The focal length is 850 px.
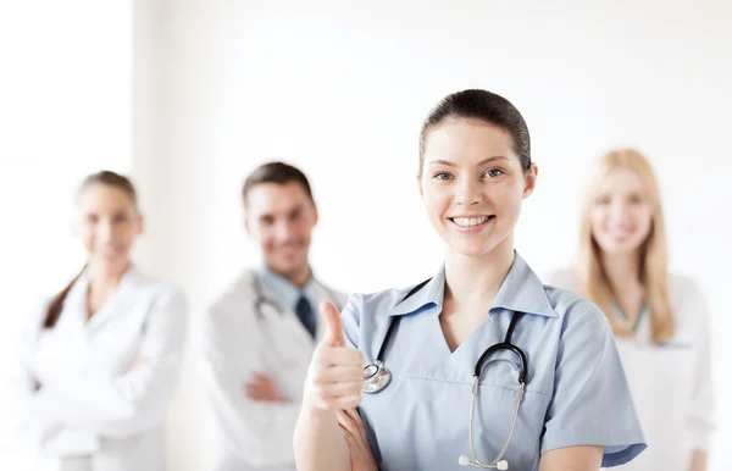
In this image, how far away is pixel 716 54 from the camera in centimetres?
363

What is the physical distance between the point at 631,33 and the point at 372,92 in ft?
4.02

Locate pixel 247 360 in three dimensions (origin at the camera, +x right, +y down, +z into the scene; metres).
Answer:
(-0.37, 0.39, 2.65)

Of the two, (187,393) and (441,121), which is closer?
(441,121)

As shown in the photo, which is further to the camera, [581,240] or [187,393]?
[187,393]

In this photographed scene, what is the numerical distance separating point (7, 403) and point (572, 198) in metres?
2.44

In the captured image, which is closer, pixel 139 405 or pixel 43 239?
pixel 139 405

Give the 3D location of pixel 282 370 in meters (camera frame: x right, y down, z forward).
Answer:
(-0.27, 0.43, 2.69)

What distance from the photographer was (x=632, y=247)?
2529 millimetres

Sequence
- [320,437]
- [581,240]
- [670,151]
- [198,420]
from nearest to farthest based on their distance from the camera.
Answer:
[320,437] → [581,240] → [670,151] → [198,420]

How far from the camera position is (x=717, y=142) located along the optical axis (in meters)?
3.62

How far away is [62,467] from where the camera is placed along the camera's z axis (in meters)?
2.72

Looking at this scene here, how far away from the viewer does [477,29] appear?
3971 millimetres

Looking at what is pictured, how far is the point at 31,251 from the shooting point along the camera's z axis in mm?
3984

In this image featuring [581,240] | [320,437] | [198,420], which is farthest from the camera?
[198,420]

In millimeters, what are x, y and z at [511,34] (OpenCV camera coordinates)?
(673, -926, 3910)

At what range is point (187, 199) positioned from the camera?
447 cm

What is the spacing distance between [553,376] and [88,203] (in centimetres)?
203

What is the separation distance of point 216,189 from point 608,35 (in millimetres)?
2076

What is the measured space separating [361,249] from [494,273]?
2.74 meters

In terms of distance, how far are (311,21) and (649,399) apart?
2639 mm

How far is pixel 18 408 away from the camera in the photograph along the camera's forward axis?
2.79m

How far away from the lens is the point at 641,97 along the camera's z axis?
3.72m
